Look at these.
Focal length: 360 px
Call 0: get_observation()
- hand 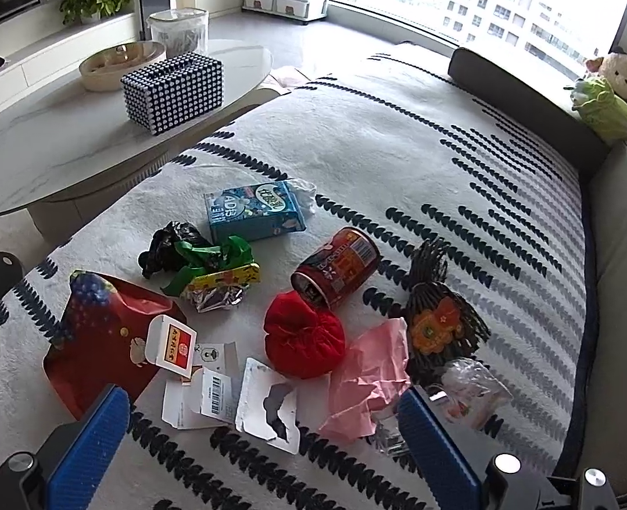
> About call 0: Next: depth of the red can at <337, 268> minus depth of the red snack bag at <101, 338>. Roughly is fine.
From the viewpoint, the red can at <337, 268> is farther than the red snack bag at <101, 338> by approximately 87 mm.
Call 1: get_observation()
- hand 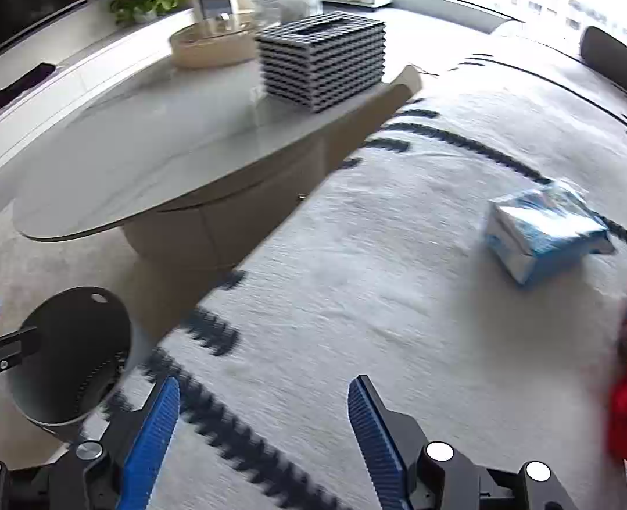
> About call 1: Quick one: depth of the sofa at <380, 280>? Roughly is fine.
The picture puts the sofa at <380, 280> at a depth of 275 mm.
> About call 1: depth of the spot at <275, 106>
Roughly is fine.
The camera is separated from the spot at <275, 106> by 497 mm.
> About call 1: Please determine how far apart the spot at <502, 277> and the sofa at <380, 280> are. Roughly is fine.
The segment joining the spot at <502, 277> and the sofa at <380, 280> has a length of 108 mm.
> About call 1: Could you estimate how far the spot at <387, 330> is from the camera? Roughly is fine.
The camera is separated from the spot at <387, 330> by 245 mm.
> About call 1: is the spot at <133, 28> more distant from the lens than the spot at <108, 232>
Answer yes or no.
Yes.
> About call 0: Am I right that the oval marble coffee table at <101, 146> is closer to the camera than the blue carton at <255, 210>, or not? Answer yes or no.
No.
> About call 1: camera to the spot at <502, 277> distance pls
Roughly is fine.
As far as I can tell, the spot at <502, 277> is 270 mm from the camera.
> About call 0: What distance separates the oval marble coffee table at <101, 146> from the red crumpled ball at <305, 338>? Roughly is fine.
Taking depth into account, the oval marble coffee table at <101, 146> and the red crumpled ball at <305, 338> are 563 mm apart.
